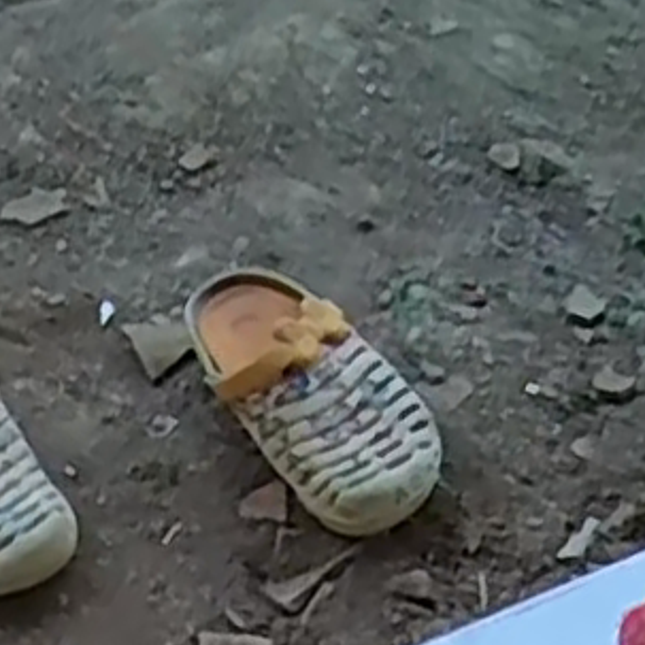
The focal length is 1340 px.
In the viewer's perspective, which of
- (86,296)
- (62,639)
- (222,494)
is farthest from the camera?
(86,296)

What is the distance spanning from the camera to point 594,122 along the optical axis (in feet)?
3.797

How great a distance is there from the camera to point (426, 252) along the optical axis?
1025mm

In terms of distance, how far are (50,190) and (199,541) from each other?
37.9 cm

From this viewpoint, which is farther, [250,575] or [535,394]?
[535,394]

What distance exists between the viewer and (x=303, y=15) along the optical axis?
1.215 meters

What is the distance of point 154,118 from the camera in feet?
3.659

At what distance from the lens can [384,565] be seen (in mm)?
801

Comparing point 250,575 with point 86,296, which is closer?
point 250,575

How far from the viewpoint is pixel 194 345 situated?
0.890 meters

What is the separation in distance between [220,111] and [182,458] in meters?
0.366

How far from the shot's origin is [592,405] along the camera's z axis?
898mm

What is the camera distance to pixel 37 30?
120.0 centimetres

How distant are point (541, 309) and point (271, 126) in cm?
28.7

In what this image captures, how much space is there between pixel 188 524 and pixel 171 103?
429 mm

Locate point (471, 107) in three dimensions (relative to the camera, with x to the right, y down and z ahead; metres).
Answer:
(0.125, -0.181, 1.141)

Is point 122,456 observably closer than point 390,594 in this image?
No

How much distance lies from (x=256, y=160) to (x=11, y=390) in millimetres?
290

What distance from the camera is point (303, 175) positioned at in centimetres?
108.3

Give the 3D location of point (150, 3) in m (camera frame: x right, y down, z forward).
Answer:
(-0.156, -0.289, 1.232)

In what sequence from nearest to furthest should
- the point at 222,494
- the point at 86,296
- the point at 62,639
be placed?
the point at 62,639 < the point at 222,494 < the point at 86,296

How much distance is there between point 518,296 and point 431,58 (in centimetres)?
28.2

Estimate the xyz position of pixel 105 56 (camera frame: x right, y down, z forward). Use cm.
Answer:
(-19.0, -23.2, 118.3)
